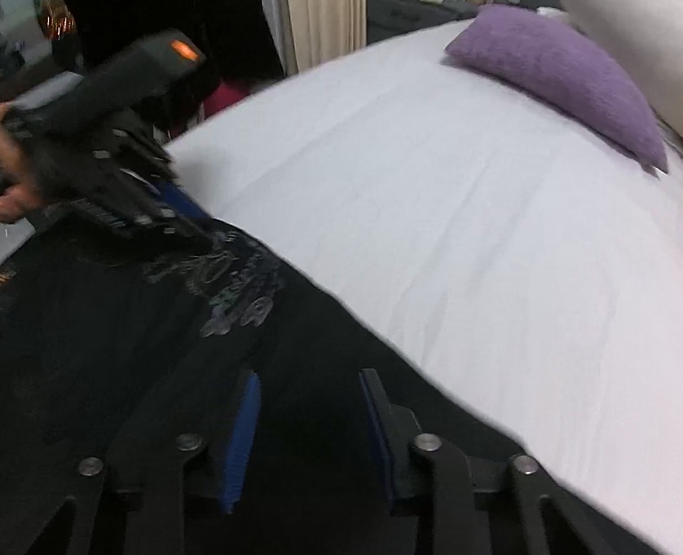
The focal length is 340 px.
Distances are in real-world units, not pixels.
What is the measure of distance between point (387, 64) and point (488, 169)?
0.869 feet

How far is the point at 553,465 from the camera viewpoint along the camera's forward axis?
0.176 m

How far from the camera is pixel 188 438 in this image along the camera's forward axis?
0.246 feet

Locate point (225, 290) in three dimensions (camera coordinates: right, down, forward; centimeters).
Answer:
(-7.4, 0.8, 21.2)

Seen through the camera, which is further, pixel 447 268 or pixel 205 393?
pixel 447 268

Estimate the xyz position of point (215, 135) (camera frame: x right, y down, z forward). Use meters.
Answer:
(-0.137, -0.160, 0.341)

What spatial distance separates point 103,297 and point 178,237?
0.225 ft

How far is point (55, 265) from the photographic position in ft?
0.664

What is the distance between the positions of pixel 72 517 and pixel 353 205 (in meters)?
0.281

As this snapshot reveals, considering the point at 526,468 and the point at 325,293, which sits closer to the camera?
the point at 526,468

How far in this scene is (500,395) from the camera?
20.4cm

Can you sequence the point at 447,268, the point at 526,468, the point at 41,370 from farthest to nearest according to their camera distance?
the point at 447,268 > the point at 41,370 > the point at 526,468

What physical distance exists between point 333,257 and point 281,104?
0.776 feet

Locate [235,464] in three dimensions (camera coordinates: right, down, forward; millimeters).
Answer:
(-26, 48, 76)

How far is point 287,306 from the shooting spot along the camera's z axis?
21.1cm

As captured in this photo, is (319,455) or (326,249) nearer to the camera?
(319,455)

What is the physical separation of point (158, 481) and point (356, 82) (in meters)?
0.475

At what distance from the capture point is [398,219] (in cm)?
28.4

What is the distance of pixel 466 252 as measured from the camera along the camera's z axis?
0.873 ft

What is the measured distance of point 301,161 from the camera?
1.045 ft

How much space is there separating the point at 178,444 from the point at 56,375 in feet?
0.575

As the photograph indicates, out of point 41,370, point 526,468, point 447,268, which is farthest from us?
point 447,268

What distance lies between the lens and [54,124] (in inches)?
5.44
